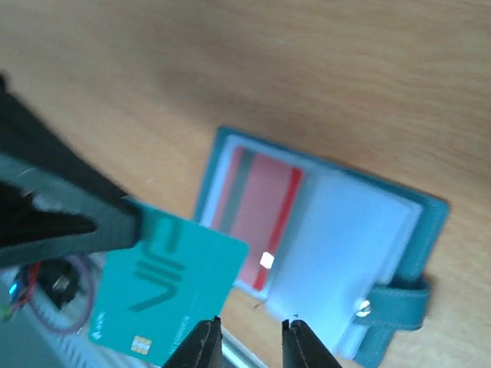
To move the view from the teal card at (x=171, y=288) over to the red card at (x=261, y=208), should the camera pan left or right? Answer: right
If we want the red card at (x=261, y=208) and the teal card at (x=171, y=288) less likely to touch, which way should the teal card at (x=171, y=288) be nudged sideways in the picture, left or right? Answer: left
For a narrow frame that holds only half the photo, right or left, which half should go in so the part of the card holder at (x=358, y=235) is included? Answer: right
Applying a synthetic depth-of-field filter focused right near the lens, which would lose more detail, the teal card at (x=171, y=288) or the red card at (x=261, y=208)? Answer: the red card
